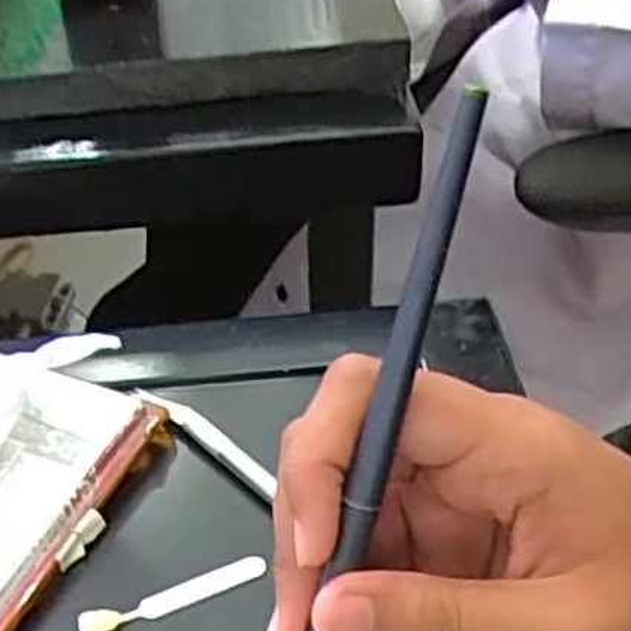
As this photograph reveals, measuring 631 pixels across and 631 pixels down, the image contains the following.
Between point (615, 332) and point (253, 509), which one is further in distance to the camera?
point (615, 332)

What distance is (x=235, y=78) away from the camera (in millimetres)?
380

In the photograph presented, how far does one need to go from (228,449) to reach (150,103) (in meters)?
0.151

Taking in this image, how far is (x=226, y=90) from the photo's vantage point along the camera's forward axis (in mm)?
383

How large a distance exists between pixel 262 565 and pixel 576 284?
18.24 inches

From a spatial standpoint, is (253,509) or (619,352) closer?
(253,509)

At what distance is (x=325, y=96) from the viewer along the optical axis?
0.385m

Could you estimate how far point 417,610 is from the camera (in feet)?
0.648

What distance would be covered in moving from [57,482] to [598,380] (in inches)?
19.67

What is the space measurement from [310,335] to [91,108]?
0.126 metres

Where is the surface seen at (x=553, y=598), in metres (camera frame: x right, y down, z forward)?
(0.050, 0.061, 0.201)

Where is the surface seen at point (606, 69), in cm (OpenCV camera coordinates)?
(15.1, -12.7, 54.2)

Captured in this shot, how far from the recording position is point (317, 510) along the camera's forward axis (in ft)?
0.643

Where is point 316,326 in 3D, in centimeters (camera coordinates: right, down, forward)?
(-0.1, 0.5, 35.5)

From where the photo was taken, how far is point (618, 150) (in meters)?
0.571

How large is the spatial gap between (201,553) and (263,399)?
68 mm

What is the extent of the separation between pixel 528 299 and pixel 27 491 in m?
0.469

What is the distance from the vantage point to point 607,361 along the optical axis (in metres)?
0.692

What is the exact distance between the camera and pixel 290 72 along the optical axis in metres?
0.382

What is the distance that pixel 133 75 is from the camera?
37.4 cm
